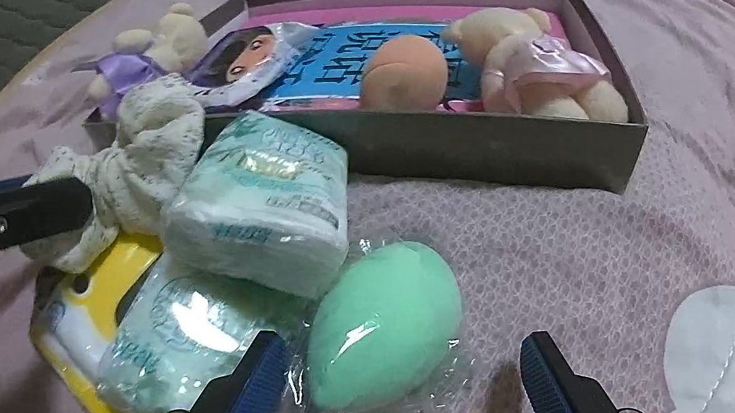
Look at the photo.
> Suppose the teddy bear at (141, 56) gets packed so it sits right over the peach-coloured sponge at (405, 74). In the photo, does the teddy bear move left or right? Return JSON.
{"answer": "right"}
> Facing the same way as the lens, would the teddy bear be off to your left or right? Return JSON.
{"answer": "left"}
